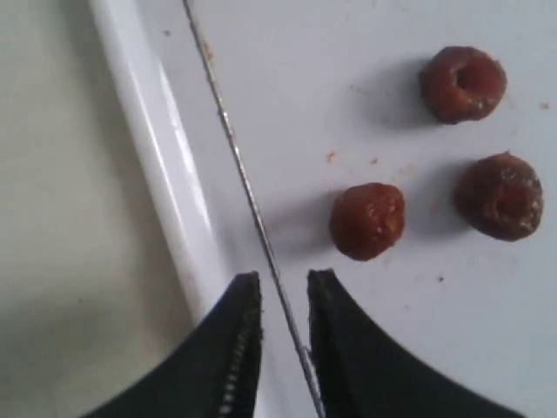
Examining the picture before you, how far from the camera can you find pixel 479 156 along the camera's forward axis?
0.157 meters

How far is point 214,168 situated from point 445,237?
89 millimetres

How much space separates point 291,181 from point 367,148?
3.0 cm

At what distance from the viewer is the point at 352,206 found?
0.139 meters

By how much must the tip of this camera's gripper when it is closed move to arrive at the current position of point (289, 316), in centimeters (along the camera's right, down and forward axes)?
(0.3, 1.6, 4.2)

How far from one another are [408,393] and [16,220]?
146mm

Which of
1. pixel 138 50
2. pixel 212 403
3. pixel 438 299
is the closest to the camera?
pixel 212 403

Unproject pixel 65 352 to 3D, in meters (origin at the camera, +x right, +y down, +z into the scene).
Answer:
(-0.079, 0.061, 0.162)

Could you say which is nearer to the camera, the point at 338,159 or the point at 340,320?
the point at 340,320

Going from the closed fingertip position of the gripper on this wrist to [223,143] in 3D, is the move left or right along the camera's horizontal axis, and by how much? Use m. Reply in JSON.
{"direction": "left", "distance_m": 0.021}

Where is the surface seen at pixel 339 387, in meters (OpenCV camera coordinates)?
(0.011, 0.034, 0.073)

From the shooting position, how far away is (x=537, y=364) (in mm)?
171

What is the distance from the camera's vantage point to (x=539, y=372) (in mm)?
171

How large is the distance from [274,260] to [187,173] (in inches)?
1.77

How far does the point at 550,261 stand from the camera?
0.165m

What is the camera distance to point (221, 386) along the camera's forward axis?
6.7cm

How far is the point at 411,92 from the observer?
6.02 inches

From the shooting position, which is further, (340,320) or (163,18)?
(163,18)

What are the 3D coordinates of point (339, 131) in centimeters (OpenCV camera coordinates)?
(2.3, -2.1, 15.3)

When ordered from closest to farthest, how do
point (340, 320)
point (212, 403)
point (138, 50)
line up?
1. point (212, 403)
2. point (340, 320)
3. point (138, 50)

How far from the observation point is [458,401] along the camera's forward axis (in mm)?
60

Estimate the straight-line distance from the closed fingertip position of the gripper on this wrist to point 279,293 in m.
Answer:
0.041

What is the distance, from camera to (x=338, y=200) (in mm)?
148

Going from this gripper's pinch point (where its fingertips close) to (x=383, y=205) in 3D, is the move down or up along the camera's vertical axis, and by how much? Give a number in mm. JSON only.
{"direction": "up", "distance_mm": 27}

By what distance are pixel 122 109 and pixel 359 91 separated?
0.275ft

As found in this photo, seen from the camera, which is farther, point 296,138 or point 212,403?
point 296,138

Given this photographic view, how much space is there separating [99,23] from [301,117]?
73mm
